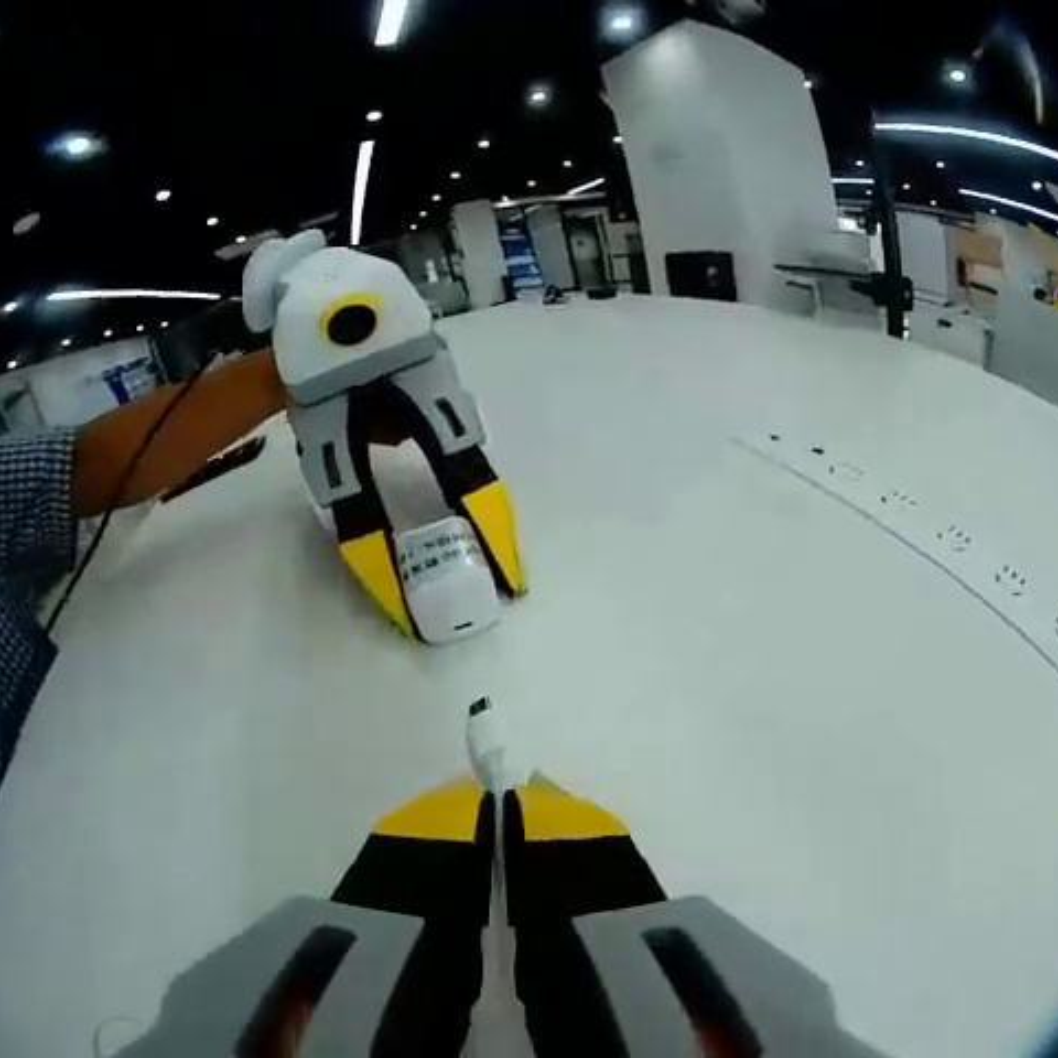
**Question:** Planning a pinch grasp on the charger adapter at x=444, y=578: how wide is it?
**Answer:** 36 millimeters

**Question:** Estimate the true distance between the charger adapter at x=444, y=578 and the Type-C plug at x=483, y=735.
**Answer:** 63 millimeters

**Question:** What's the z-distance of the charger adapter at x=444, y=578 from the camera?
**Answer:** 179 millimeters

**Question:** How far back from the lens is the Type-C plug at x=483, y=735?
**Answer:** 143 millimeters

